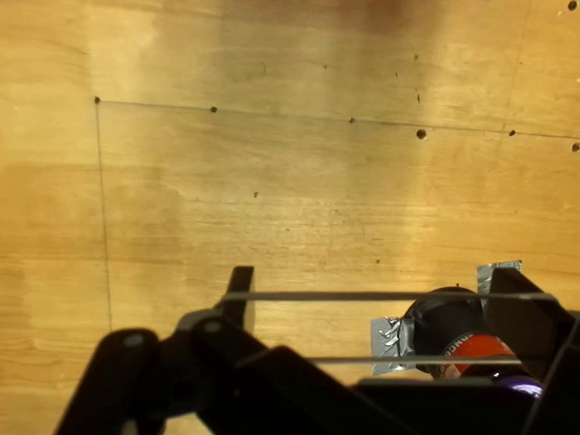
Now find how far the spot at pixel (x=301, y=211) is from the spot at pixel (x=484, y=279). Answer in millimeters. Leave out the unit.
209
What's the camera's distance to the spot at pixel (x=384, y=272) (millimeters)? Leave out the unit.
455
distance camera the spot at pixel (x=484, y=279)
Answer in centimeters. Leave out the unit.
46.6
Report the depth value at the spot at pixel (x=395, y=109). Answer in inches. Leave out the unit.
16.4
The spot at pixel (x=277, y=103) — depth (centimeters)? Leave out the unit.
40.7
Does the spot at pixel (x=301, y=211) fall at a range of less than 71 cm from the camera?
Yes.
